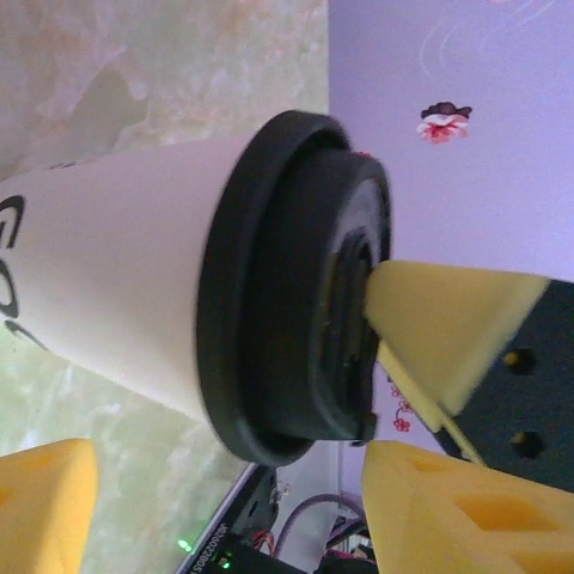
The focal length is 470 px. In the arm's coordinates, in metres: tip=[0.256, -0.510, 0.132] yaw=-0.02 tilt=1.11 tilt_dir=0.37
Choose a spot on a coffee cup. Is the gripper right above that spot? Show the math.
Coffee cup: at (105, 300)
Spot straight below the gripper: (223, 431)
Offset right in the picture ≈ 0.003 m
Offset up in the picture ≈ 0.024 m
Picture right, in the arm's axes = (cos(yaw), sin(yaw)) = (cos(-0.02), sin(-0.02)) = (1.000, -0.020)
Picture up, in the arm's axes = (-sin(yaw), cos(yaw)) = (0.020, 1.000)
Move = offset right × picture right + offset up × picture up = 0.003 × (1.000, -0.020) + 0.024 × (0.020, 1.000) = (0.003, 0.024) m
New position = tip + move = (0.256, -0.510) + (0.003, 0.024) = (0.259, -0.486) m
Length of the move = √(0.003² + 0.024²) = 0.024 m
Lined up (within 0.02 m)? 0.024 ≥ 0.02, so no
